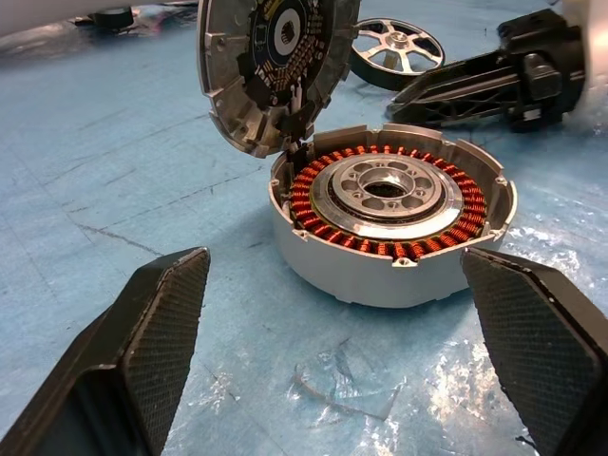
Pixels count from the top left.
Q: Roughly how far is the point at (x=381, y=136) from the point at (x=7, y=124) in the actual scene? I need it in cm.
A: About 28.1 cm.
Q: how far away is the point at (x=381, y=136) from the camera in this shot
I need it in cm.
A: Roughly 18.3 cm.
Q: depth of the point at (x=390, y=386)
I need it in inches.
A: About 4.7 in.
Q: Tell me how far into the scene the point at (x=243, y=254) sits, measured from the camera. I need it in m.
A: The depth is 0.166 m.
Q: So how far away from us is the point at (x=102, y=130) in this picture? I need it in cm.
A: About 26.5 cm.
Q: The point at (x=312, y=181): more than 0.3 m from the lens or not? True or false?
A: False.
